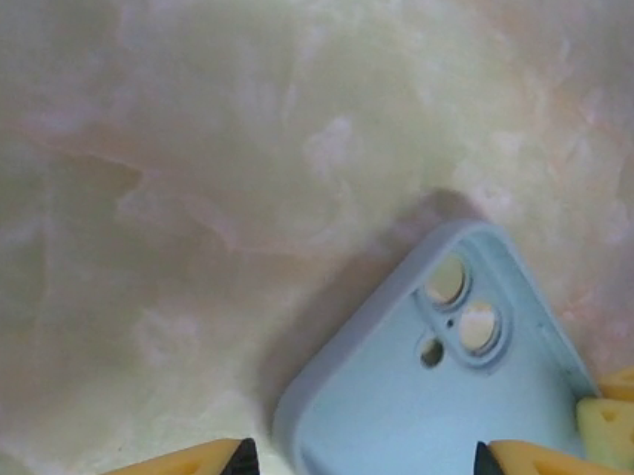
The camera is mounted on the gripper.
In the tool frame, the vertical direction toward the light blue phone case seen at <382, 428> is down.
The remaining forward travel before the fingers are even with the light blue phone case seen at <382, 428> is 3 cm.
